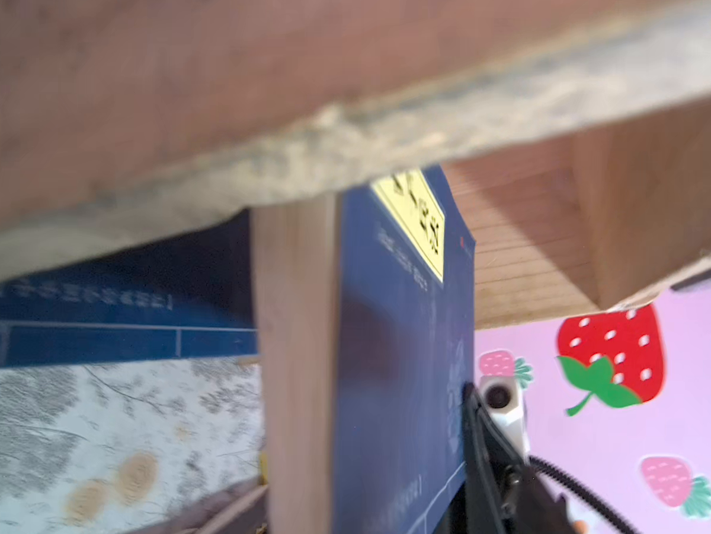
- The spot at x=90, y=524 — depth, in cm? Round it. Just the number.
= 35
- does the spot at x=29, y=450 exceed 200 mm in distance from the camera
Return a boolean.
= True
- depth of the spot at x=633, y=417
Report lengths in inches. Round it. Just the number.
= 21
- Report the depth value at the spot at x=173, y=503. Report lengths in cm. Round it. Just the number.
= 41
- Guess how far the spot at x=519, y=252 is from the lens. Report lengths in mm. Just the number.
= 373
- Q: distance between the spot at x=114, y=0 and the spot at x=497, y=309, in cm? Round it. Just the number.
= 37
